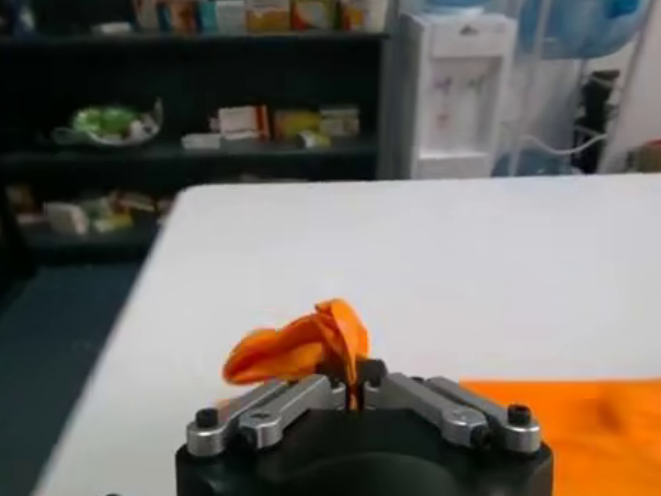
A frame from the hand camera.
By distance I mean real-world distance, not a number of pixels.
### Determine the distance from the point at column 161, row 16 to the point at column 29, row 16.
The vector from the point at column 161, row 16 to the point at column 29, row 16 has a length of 41 cm.

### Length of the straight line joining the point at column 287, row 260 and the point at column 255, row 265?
The distance separating the point at column 287, row 260 and the point at column 255, row 265 is roughly 3 cm.

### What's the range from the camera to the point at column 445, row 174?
The camera is separated from the point at column 445, row 174 by 167 cm.

